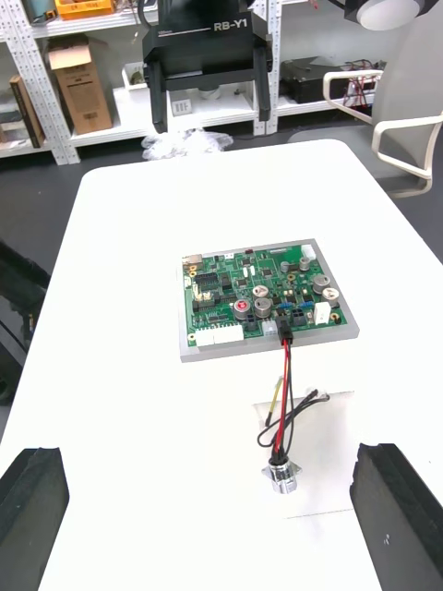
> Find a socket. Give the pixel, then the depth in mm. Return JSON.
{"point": [281, 476], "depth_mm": 416}
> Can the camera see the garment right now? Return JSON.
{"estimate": false}
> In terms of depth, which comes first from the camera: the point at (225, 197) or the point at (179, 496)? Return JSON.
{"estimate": "point at (179, 496)"}
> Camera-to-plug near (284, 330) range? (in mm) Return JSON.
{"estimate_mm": 394}
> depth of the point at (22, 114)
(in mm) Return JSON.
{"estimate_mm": 2255}
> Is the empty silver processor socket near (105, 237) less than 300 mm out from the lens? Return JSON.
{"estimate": null}
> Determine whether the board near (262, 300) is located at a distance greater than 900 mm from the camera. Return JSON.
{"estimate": false}
